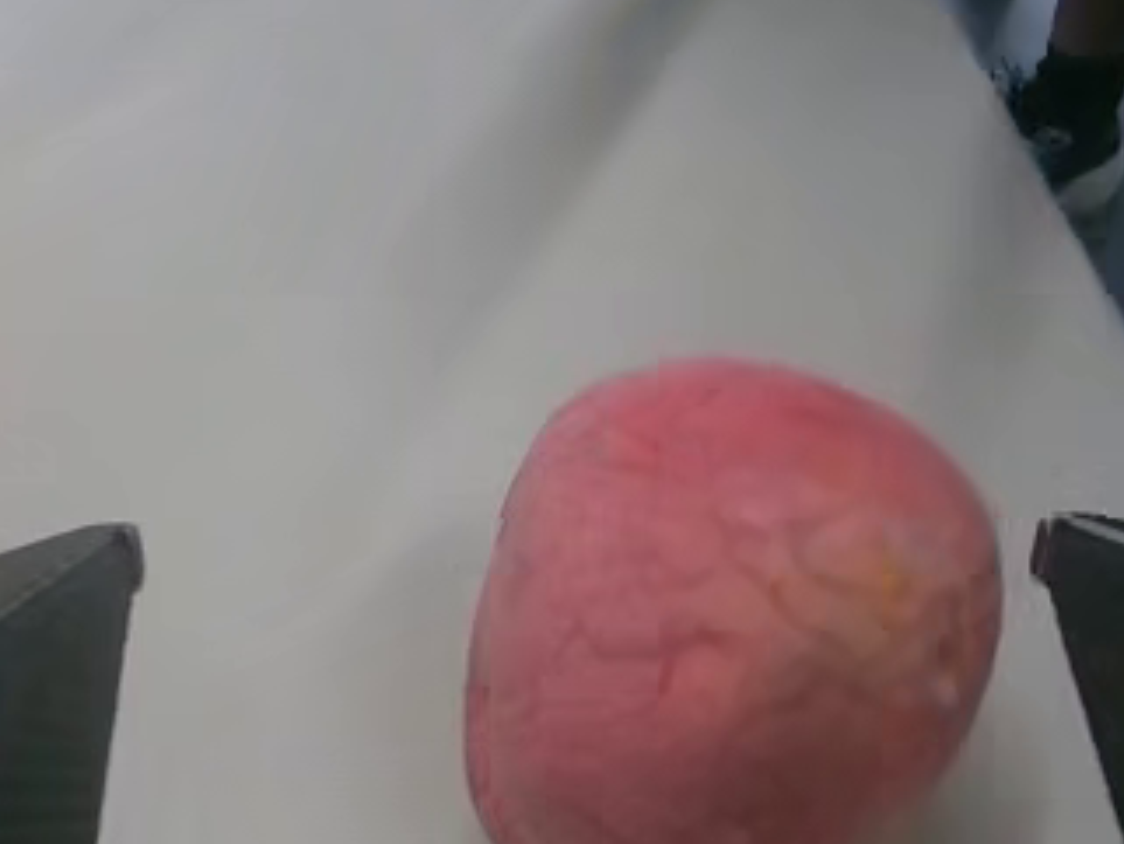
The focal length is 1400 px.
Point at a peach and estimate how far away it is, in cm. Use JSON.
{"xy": [730, 639], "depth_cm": 12.2}
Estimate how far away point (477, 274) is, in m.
0.237
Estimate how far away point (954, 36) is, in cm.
26.6
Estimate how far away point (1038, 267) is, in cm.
22.5
